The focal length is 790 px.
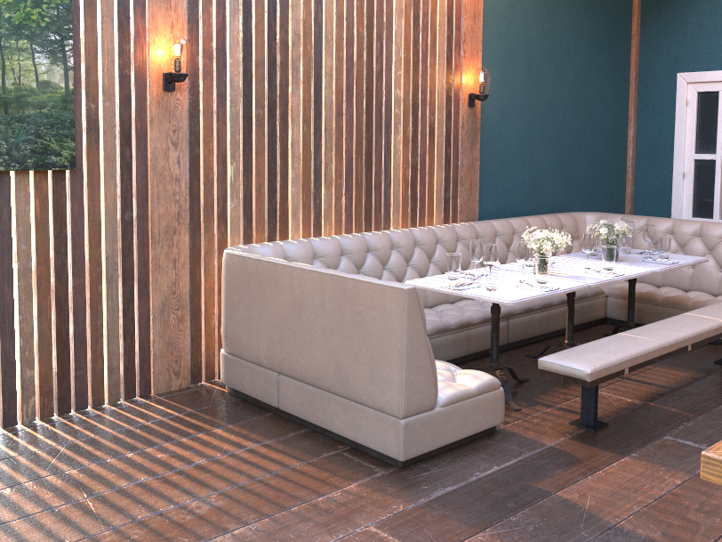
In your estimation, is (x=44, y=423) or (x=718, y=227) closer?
(x=44, y=423)

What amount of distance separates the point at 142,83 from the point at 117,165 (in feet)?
1.62

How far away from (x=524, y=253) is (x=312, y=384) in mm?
1511

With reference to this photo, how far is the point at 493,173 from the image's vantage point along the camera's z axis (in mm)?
6747

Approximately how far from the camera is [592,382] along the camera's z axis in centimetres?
402

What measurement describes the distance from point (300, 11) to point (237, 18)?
1.64 feet

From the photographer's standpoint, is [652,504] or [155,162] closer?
[652,504]

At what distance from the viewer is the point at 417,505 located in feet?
11.1

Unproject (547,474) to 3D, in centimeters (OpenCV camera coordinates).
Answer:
(85, 93, 370)

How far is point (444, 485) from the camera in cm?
358

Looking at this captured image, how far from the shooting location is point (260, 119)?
500 cm

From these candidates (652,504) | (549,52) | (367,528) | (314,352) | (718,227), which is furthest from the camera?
(549,52)

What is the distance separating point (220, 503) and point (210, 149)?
7.32 ft

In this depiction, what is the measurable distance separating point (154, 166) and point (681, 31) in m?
5.71

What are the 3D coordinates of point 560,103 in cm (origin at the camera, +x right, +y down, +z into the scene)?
(188, -157, 730)

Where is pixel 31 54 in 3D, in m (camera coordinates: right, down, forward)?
(-1.68, -1.10, 3.92)

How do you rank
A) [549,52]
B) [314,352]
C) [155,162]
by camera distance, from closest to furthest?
[314,352]
[155,162]
[549,52]

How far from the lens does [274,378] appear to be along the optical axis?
4.37m

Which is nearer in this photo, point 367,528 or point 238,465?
point 367,528

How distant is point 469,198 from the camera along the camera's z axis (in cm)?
649

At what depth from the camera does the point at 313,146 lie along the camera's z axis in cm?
532

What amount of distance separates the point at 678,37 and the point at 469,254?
4.49m

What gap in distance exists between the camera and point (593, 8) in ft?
24.5
